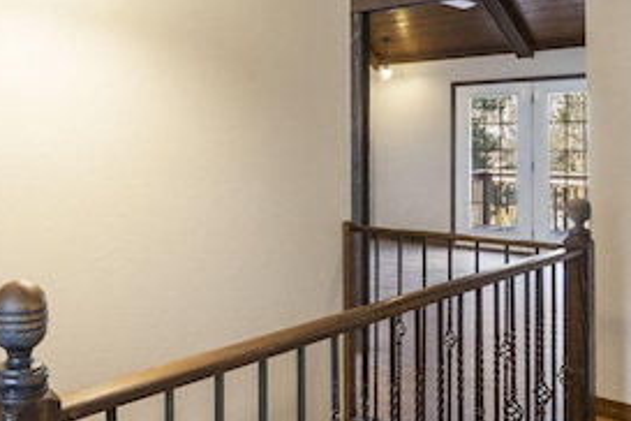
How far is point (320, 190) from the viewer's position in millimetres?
3407

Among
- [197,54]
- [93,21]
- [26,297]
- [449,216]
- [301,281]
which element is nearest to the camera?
[26,297]

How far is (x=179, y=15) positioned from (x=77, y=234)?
0.92m

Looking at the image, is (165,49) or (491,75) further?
(491,75)

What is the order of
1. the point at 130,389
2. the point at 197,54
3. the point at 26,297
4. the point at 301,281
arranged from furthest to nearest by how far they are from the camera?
the point at 301,281 → the point at 197,54 → the point at 130,389 → the point at 26,297

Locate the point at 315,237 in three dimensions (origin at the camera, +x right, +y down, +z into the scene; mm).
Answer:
(-22, 117, 3383)

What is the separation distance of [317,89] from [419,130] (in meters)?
5.69

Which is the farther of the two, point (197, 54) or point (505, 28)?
point (505, 28)

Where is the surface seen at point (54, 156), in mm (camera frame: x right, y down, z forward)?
(-844, -173, 2174)

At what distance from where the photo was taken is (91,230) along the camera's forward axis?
2.31m

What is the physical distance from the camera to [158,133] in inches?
99.9

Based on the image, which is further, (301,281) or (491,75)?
(491,75)

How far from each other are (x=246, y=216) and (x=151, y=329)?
66 cm

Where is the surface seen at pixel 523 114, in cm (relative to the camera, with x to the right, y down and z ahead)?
(214, -106, 819)

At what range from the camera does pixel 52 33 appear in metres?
2.13

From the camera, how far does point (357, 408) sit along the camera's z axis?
3.76 m

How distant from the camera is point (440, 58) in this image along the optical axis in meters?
8.66

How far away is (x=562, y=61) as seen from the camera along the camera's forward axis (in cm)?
783

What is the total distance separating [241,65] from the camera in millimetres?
2906

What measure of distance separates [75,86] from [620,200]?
9.01 feet

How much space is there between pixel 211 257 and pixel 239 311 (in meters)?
0.29

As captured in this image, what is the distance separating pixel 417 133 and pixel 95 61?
273 inches

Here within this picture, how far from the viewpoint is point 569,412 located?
2.95 metres
